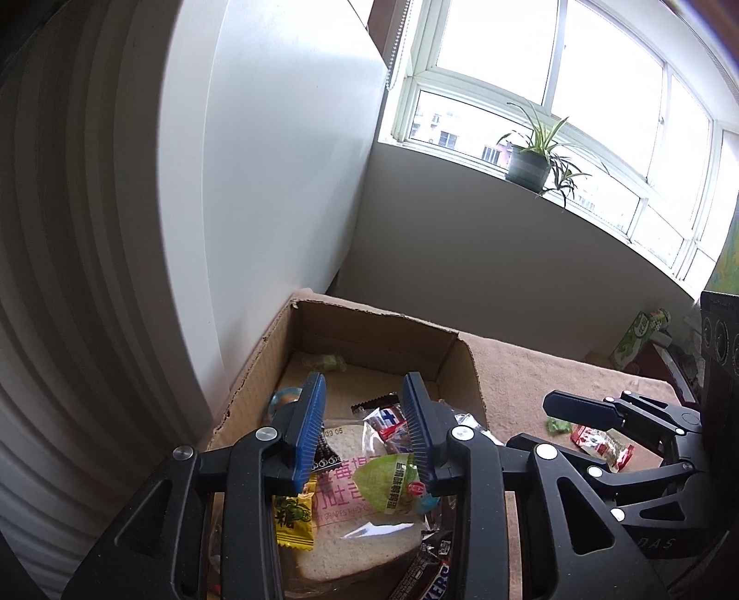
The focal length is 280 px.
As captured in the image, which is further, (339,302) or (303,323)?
(339,302)

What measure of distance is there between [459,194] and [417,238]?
0.171 meters

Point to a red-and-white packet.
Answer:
(601, 446)

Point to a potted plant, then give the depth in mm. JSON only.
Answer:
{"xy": [531, 164], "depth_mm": 644}

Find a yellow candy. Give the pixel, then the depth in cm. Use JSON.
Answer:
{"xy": [293, 517], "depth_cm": 11.9}

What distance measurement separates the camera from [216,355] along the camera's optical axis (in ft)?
0.645

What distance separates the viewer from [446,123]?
47.00 inches

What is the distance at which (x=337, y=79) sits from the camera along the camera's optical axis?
27.0cm

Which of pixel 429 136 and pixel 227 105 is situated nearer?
pixel 227 105

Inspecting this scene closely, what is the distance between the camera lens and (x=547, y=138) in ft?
2.019

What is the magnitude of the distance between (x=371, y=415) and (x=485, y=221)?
2.210 ft

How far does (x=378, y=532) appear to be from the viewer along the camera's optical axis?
0.409 feet

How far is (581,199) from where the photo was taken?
3.994ft

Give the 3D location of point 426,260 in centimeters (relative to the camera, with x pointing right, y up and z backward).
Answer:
(17.8, 13.2, -79.1)

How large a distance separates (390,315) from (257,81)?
22.4 cm

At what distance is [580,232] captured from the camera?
2.104ft

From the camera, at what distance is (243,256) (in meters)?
0.217

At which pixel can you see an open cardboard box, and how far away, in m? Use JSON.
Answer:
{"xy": [379, 333], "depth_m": 0.267}

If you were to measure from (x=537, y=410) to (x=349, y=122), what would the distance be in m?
0.499

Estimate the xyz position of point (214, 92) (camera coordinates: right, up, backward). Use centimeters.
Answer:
(-8.1, 11.7, -10.5)

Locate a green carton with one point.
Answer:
(638, 339)

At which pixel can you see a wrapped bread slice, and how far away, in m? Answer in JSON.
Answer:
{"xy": [351, 545], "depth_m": 0.117}

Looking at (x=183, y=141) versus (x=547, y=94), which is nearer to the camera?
(x=183, y=141)
